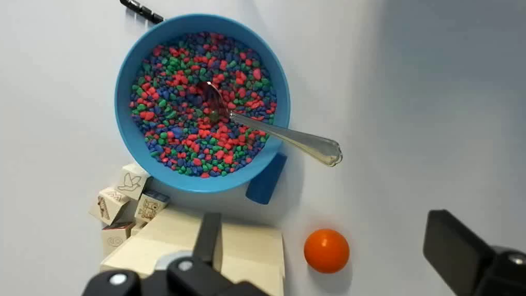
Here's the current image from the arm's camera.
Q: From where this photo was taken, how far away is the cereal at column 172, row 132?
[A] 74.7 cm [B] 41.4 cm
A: [B] 41.4 cm
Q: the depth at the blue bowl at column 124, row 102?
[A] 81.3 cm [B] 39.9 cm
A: [B] 39.9 cm
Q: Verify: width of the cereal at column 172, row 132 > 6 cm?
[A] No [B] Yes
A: [B] Yes
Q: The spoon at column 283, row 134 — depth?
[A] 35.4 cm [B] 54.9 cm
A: [A] 35.4 cm
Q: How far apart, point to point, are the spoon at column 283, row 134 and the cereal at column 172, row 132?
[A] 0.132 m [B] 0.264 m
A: [A] 0.132 m
